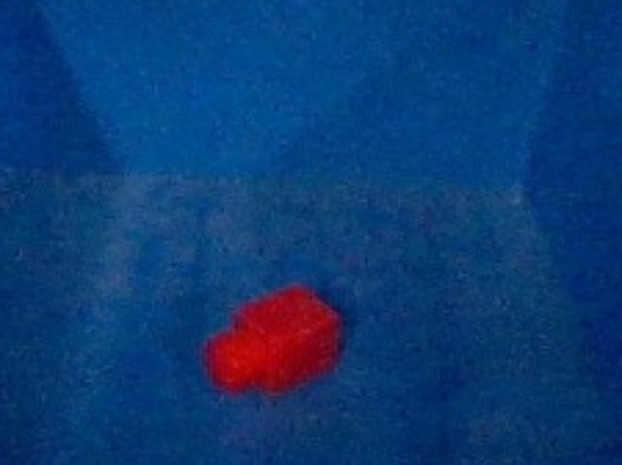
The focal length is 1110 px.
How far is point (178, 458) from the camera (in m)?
0.475
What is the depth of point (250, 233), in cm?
62.1
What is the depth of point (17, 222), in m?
0.618
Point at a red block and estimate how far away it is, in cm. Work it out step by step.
Position in the image: (275, 339)
Opposite edges: (208, 370), (342, 316)
Size in pixels = √((342 - 208)² + (370 - 316)²) = 144 px
Actual size ≈ 6.7 cm
Distance from the camera = focal length × actual size / size in pixels = 1110 × 6.7 / 144 = 51.6 cm
